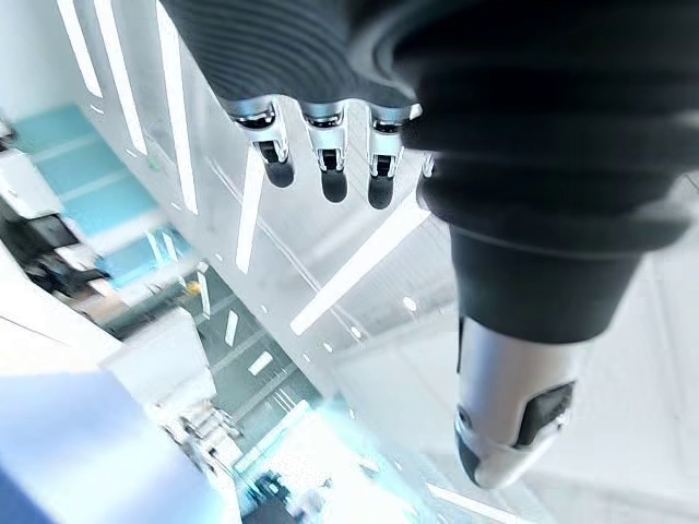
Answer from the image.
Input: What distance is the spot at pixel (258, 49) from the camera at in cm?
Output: 7.3 centimetres
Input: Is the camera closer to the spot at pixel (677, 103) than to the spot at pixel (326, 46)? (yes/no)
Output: Yes
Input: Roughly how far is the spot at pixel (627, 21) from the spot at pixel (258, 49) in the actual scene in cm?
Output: 6.5 centimetres
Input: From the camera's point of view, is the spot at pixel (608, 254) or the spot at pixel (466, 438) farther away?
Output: The spot at pixel (466, 438)
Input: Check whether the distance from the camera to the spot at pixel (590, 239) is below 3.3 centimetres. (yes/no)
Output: No
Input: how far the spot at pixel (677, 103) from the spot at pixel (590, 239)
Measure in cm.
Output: 2.3 centimetres
